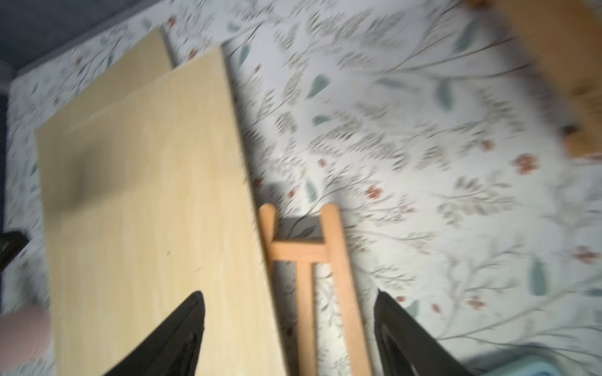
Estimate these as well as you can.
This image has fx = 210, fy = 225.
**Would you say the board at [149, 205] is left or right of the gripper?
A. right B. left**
B

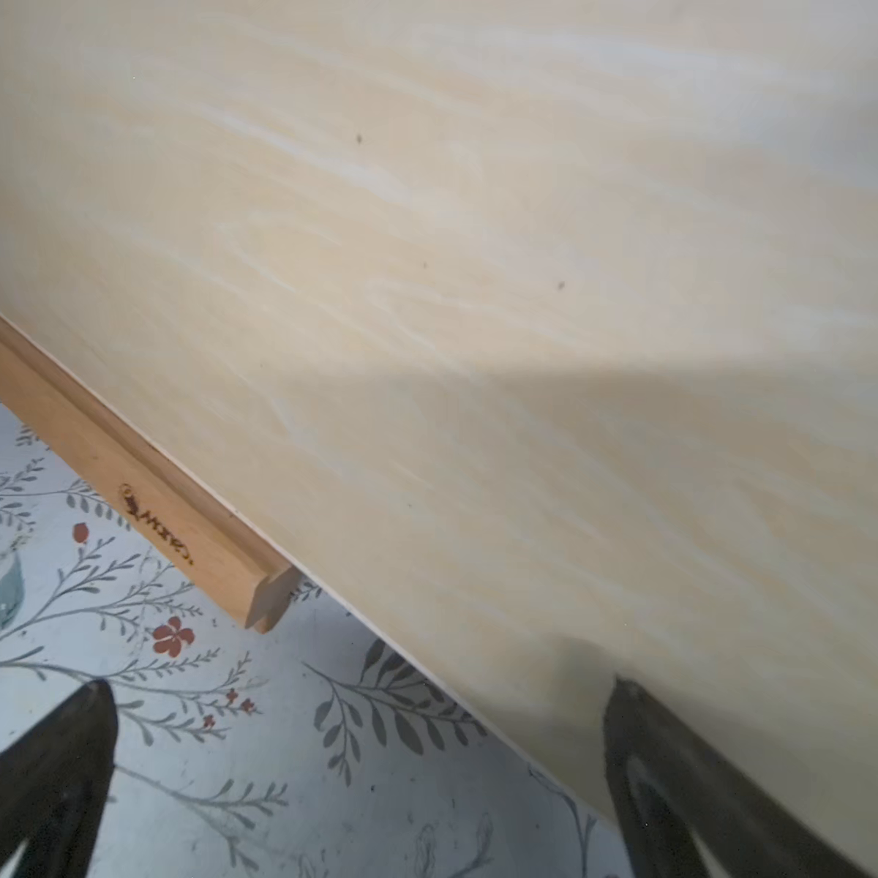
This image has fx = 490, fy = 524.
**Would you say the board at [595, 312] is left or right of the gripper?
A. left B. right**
B

